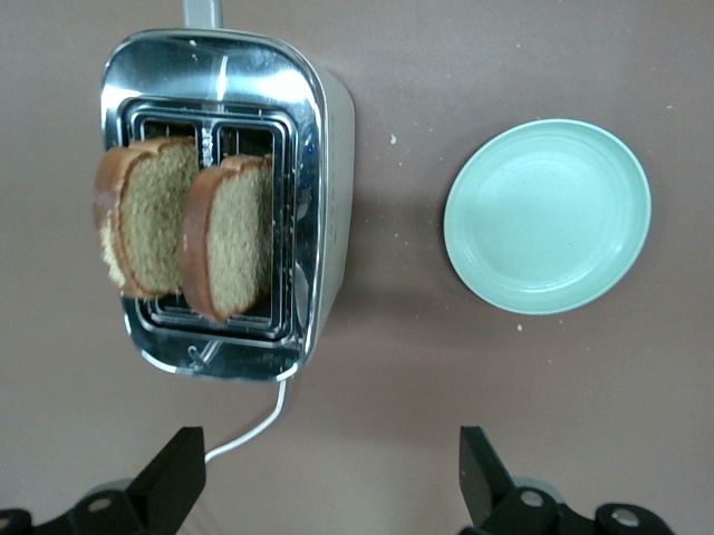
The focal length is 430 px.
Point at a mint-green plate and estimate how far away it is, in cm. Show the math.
Pixel: (549, 206)
Endpoints: (445, 216), (649, 216)
Size in the image = 649 - 445 = 204 px
Physical size ~ 19.7 cm
Depth = focal length * physical size / size in the image = 430 * 19.7 / 204 = 41.5 cm
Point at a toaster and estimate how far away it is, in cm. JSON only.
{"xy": [239, 91], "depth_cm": 26.6}
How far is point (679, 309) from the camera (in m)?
0.471
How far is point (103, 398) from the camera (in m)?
0.585
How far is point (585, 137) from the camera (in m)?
0.407
